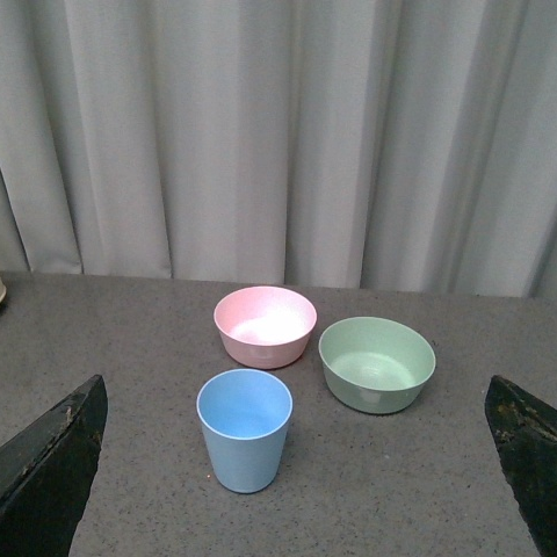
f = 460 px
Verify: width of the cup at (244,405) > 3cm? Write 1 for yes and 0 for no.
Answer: 1
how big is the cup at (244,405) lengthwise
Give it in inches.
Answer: 4.0in
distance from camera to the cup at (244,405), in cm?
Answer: 41.4cm
